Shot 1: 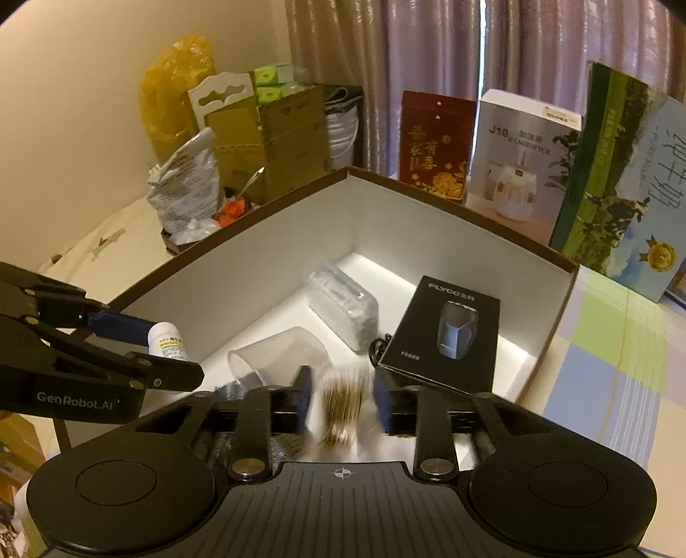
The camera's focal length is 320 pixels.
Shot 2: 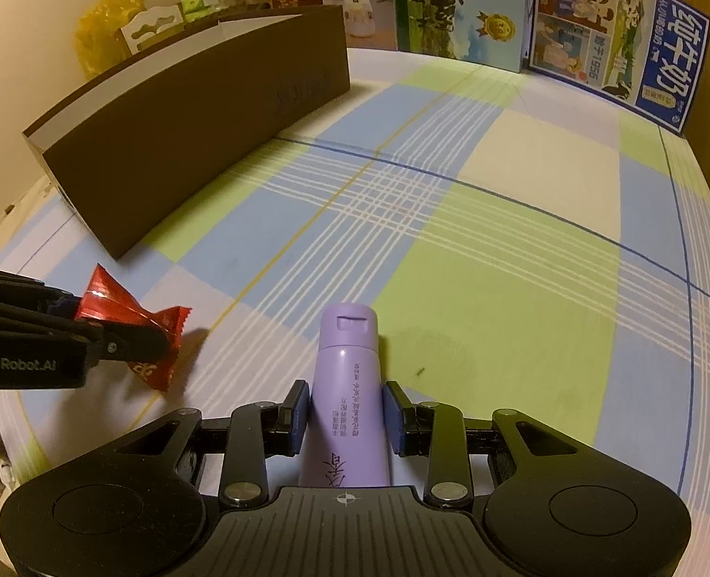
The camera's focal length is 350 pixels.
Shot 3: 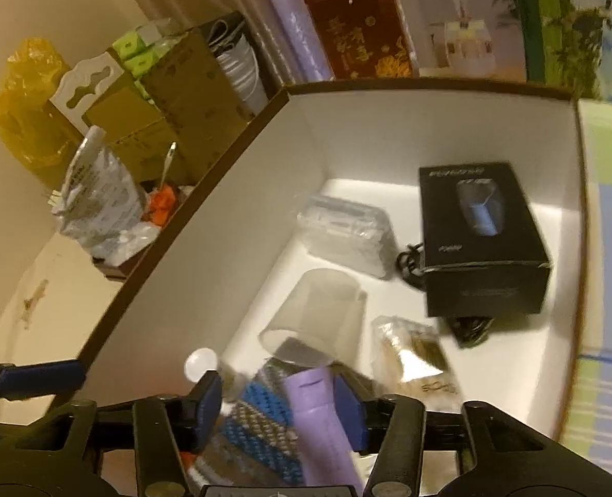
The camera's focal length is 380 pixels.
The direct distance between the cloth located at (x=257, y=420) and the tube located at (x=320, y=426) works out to 5.9 centimeters.
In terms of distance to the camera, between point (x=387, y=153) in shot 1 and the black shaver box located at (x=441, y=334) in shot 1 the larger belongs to point (x=387, y=153) in shot 1.
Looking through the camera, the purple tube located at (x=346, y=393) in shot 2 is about 12.6 centimeters away.
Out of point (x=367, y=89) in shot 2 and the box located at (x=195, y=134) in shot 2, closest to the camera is the box located at (x=195, y=134) in shot 2.
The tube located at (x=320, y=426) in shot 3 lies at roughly 19.5 centimeters from the camera.
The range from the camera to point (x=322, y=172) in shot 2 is 28.8 centimeters.
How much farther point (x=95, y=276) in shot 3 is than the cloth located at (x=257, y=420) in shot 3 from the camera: 73.9 centimeters.
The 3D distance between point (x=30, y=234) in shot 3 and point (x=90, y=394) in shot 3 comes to 138.5 centimeters.
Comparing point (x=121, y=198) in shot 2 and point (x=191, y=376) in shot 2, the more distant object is point (x=121, y=198) in shot 2.
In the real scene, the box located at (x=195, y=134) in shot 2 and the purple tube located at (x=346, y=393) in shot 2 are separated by 25.4 centimeters, point to point.
